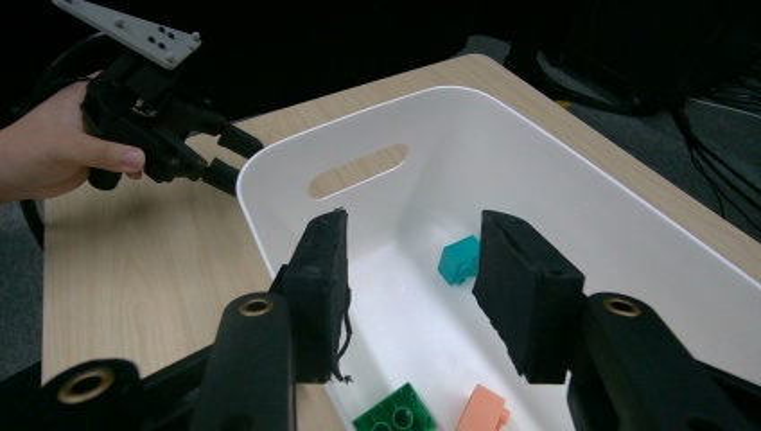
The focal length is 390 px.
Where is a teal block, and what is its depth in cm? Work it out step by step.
Position in the image: (458, 259)
Edge pixels: (459, 239), (459, 284)
Size in the image = 284 - 239 = 45 px
Real size: about 3.9 cm
Depth = focal length * real size / size in the image = 390 * 3.9 / 45 = 33.8 cm
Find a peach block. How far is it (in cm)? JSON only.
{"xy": [481, 412], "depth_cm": 23.8}
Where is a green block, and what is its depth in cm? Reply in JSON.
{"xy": [395, 412], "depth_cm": 24.9}
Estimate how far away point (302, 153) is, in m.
0.25
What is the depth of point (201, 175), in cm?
32.1
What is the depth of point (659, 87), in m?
1.43
